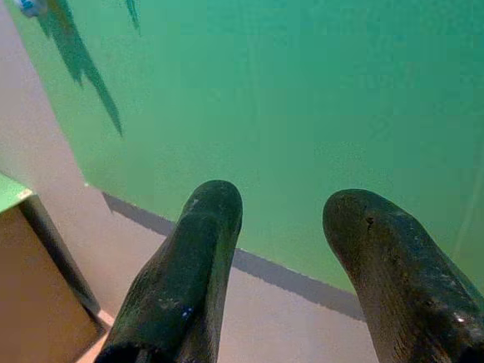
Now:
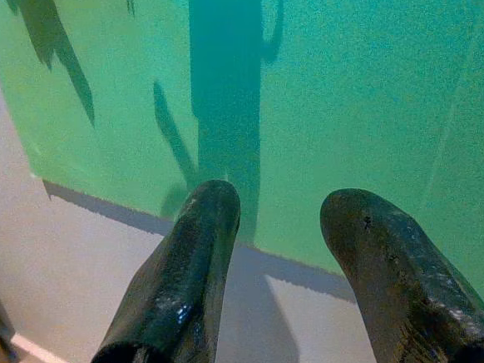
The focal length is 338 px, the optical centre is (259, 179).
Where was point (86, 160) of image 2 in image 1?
[124, 171]
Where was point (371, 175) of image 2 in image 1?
hidden
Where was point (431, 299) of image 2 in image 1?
on the gripper
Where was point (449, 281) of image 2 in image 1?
on the gripper
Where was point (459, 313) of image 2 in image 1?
on the gripper
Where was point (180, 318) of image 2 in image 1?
on the gripper
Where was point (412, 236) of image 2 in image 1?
on the gripper
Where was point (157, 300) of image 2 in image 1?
on the gripper
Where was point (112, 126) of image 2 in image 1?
[138, 139]
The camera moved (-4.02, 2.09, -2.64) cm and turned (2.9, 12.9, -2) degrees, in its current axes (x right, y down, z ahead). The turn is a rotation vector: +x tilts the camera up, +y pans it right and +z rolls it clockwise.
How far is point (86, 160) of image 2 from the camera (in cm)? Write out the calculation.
In image 1: (124, 171)
Lens distortion: small
Without the rotation = (124, 171) rotated by (-2.9, -12.9, 2) degrees = (25, 181)
Disparity in x = 25 - 86 = -61 px
Pixels from centre = 25 - 259 = -234 px
Depth = (focal length · move right - pixels from centre · move ahead) / disparity = (338 · (-4.02) - (-234) · (-2.64)) / (-61) = (-1358.76 - 617.76) / (-61) = -1976.52 / (-61) = 32.4 cm
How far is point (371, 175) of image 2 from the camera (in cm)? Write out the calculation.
In image 1: hidden, so can't triangulate
Depth by eye ≈ 21.6 cm
